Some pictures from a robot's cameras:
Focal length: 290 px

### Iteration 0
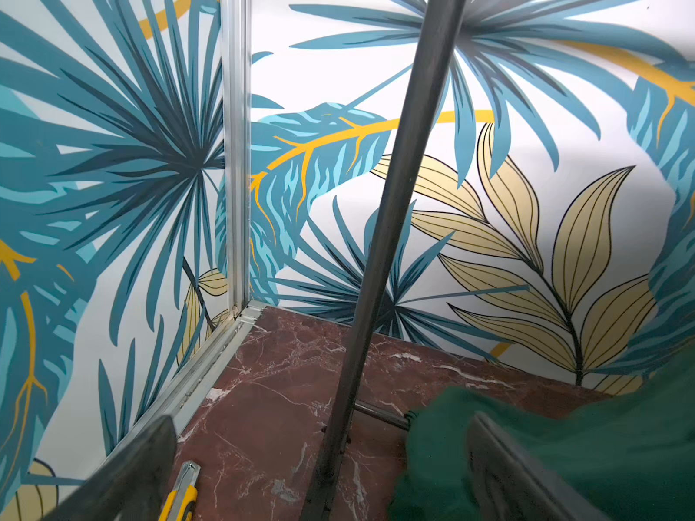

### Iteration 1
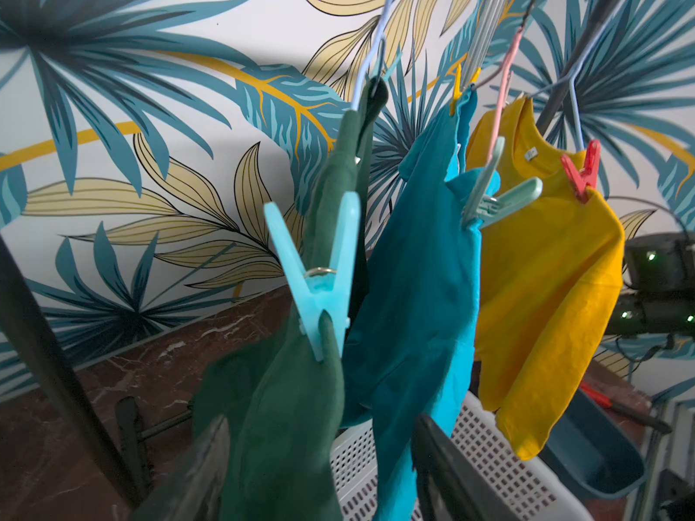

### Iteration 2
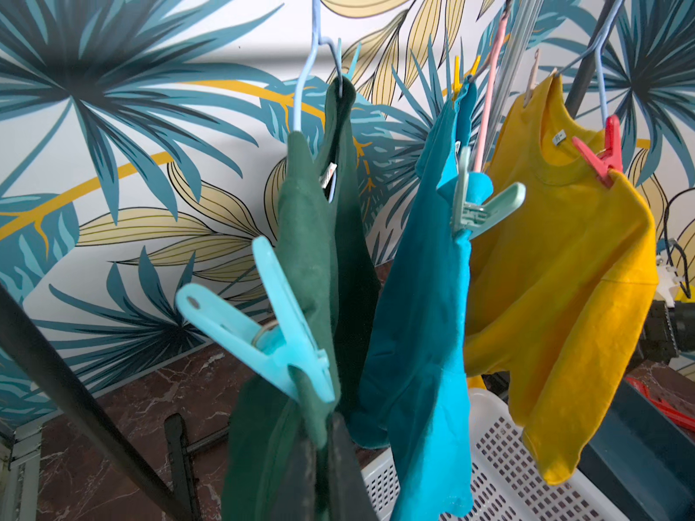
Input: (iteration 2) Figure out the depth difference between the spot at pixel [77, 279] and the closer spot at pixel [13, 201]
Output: 85 millimeters.
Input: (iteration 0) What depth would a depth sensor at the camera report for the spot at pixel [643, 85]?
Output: 407 millimeters.
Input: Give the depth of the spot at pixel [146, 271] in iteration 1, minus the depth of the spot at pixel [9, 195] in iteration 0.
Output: 306 millimeters.
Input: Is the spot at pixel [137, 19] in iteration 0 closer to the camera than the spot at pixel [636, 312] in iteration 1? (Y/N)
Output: Y.
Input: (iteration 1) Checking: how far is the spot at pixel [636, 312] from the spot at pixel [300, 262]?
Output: 543 millimeters.
